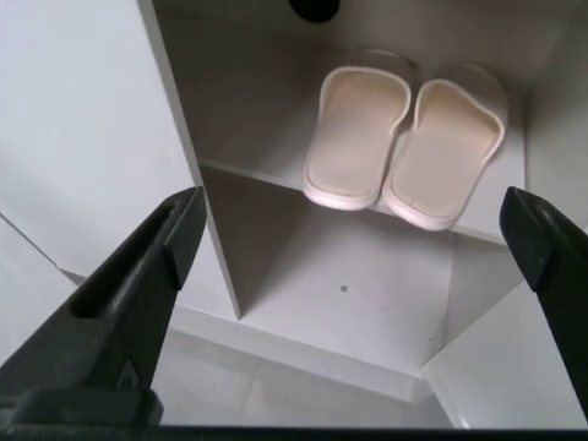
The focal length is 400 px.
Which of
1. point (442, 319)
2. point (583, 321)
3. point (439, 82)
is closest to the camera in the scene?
point (583, 321)

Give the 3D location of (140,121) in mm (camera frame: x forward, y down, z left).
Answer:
(274, -65, 101)

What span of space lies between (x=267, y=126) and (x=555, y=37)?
12.31 inches

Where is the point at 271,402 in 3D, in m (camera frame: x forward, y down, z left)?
(0.652, 0.294, 0.035)

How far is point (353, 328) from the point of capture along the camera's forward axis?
1.815 ft

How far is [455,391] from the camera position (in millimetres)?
454

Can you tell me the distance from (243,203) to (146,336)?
571 millimetres

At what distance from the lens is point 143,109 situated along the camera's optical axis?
26.3 cm

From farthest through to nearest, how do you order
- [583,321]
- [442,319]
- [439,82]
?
1. [442,319]
2. [439,82]
3. [583,321]

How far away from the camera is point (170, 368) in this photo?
2.236 ft

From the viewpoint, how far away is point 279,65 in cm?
47.9

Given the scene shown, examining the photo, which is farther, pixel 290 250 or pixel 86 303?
pixel 290 250

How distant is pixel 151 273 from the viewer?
0.10 metres

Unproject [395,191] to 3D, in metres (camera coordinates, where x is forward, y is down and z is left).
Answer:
(0.369, -0.027, -0.095)

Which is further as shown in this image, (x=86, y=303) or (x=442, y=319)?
(x=442, y=319)

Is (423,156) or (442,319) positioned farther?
(442,319)

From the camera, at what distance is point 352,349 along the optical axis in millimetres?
541

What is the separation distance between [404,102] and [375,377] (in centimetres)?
45.4

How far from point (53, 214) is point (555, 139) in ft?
1.64

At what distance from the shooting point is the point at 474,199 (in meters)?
0.38

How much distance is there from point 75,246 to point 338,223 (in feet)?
1.19

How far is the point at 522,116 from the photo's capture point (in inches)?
16.74
